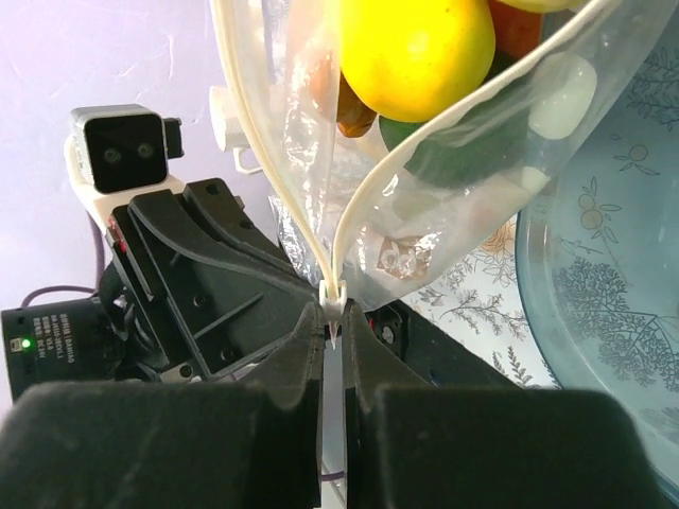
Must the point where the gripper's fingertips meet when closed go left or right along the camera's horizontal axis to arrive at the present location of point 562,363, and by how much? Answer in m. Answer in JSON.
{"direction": "right", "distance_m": 0.095}

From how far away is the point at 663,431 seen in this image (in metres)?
0.221

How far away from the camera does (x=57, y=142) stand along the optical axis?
1.924 ft

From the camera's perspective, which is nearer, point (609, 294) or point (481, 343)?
point (609, 294)

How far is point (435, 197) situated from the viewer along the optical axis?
14.9 centimetres

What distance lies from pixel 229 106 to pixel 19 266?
0.409 m

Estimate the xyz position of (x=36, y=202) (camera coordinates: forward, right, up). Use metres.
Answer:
(0.598, -0.440, 0.083)

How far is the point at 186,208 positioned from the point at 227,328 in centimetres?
7.4

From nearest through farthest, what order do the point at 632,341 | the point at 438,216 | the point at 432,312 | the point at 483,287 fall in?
the point at 438,216, the point at 632,341, the point at 483,287, the point at 432,312

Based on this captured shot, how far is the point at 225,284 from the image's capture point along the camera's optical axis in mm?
192

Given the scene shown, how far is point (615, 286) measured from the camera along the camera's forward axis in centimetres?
22.7

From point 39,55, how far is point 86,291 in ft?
1.115

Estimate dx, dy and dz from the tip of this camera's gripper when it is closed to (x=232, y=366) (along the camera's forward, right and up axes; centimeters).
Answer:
(3.9, -4.7, -2.9)

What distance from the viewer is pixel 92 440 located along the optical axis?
32 millimetres

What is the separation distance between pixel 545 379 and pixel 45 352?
1.034ft

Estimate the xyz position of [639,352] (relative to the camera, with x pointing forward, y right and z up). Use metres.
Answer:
(0.223, 0.162, -0.051)

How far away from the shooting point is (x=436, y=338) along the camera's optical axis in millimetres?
402

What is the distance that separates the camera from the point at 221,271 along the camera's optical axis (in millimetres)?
192

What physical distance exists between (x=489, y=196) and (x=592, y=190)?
114 millimetres

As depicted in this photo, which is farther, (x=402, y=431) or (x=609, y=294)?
(x=609, y=294)

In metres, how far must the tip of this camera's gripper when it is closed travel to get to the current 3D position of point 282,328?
0.032

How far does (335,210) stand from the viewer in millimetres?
142

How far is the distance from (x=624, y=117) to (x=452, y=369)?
10.01 inches

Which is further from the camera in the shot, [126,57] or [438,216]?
[126,57]

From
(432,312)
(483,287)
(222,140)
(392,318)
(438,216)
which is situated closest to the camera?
(438,216)

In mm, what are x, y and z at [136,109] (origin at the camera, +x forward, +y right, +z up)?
(223, -110, 81)

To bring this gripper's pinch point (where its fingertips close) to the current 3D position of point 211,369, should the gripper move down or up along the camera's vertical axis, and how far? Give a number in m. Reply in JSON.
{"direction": "down", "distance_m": 0.032}
